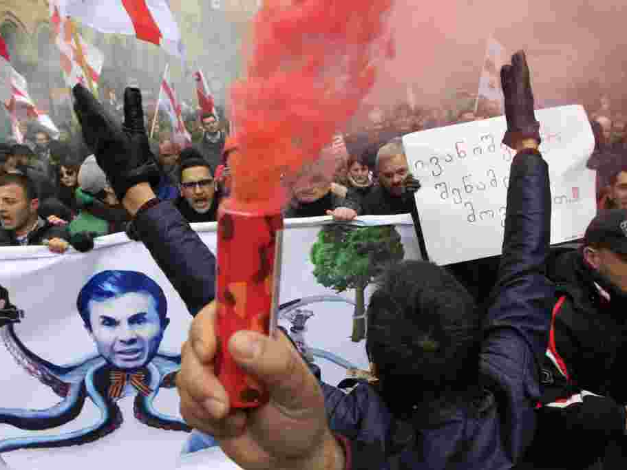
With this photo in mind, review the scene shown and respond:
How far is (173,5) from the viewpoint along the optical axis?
1249 cm

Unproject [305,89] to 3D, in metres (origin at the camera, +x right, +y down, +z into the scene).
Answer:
(-0.01, -0.18, 0.73)

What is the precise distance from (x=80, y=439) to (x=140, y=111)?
162cm

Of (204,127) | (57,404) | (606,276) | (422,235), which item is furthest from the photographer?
(204,127)

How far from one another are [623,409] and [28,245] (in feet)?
7.87

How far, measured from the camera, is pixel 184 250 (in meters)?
1.17

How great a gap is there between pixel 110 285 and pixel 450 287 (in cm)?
164

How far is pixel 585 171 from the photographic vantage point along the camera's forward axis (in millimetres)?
2827

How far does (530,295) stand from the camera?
47.6 inches

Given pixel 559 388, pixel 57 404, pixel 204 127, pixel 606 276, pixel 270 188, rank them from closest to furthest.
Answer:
1. pixel 270 188
2. pixel 559 388
3. pixel 606 276
4. pixel 57 404
5. pixel 204 127

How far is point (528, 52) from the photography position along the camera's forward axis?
249 cm

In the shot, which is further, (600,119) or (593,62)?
(600,119)

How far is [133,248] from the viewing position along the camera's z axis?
2402 mm

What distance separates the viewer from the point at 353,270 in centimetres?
270

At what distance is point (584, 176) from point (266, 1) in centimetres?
249

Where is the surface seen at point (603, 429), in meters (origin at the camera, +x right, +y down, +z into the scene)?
(0.78, 0.52, 1.59)

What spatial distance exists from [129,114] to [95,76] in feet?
12.0

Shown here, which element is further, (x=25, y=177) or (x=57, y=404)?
(x=25, y=177)

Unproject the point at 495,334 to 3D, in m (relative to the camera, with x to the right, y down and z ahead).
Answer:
(0.36, 0.20, 1.19)

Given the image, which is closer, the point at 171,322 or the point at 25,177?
the point at 171,322

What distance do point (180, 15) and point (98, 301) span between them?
36.7 feet

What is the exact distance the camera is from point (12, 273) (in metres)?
2.30

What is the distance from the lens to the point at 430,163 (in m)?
2.76
